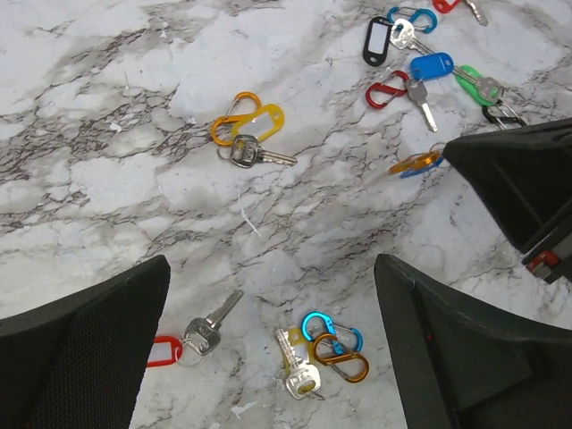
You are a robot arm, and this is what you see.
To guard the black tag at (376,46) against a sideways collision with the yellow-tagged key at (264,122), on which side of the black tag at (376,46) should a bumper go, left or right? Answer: Left
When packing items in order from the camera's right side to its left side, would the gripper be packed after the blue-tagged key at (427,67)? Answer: Yes
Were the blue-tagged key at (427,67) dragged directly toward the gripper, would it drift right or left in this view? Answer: Left
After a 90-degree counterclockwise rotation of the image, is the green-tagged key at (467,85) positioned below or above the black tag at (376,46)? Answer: Above
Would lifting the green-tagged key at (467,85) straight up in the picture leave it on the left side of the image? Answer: No
